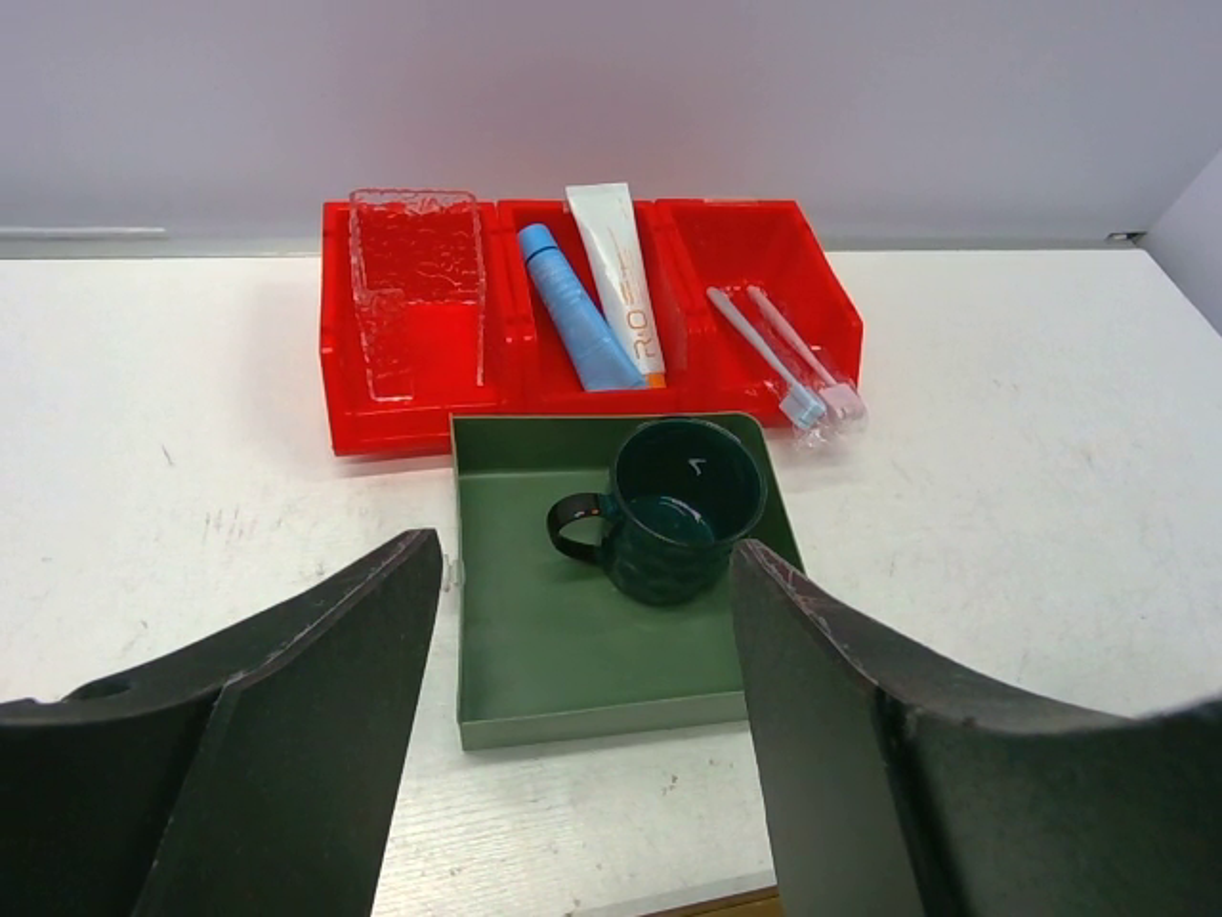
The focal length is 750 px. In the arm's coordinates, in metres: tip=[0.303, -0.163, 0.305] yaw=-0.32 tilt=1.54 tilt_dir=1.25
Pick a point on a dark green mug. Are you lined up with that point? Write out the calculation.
Dark green mug: pixel (690, 491)
Going straight down, the gripper lands at: (506, 845)
Gap right in the image: about 0.095 m
Gap up in the image: about 0.204 m
Image right, in the arm's axes = (cos(yaw), sin(yaw)) = (cos(-0.32), sin(-0.32)) = (0.949, -0.315)
Image up, in the arm's axes = (-sin(yaw), cos(yaw)) = (0.315, 0.949)
Move = gap right * image right + gap up * image up = 0.095 * (0.949, -0.315) + 0.204 * (0.315, 0.949) = (0.154, 0.164) m
New position = tip + move = (0.303, -0.163) + (0.154, 0.164) = (0.457, 0.001) m
Length of the move = sqrt(0.154^2 + 0.164^2) = 0.225 m
Lined up (within 0.02 m)? 0.225 >= 0.02, so no
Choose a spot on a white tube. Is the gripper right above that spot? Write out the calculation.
White tube: pixel (600, 209)
Going straight down, the gripper lands at: (506, 845)
Gap right in the image: about 0.022 m
Gap up in the image: about 0.407 m
Image right, in the arm's axes = (cos(yaw), sin(yaw)) = (cos(-0.32), sin(-0.32)) = (0.949, -0.315)
Image up, in the arm's axes = (-sin(yaw), cos(yaw)) = (0.315, 0.949)
Move = gap right * image right + gap up * image up = 0.022 * (0.949, -0.315) + 0.407 * (0.315, 0.949) = (0.149, 0.379) m
New position = tip + move = (0.303, -0.163) + (0.149, 0.379) = (0.452, 0.216) m
Length of the move = sqrt(0.149^2 + 0.379^2) = 0.407 m
Lined up (within 0.02 m)? 0.407 >= 0.02, so no
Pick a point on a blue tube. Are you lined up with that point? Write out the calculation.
Blue tube: pixel (604, 367)
Going straight down, the gripper lands at: (506, 845)
Gap right in the image: about 0.036 m
Gap up in the image: about 0.298 m
Image right, in the arm's axes = (cos(yaw), sin(yaw)) = (cos(-0.32), sin(-0.32)) = (0.949, -0.315)
Image up, in the arm's axes = (-sin(yaw), cos(yaw)) = (0.315, 0.949)
Move = gap right * image right + gap up * image up = 0.036 * (0.949, -0.315) + 0.298 * (0.315, 0.949) = (0.128, 0.271) m
New position = tip + move = (0.303, -0.163) + (0.128, 0.271) = (0.431, 0.108) m
Length of the move = sqrt(0.128^2 + 0.271^2) = 0.300 m
Lined up (within 0.02 m)? 0.300 >= 0.02, so no
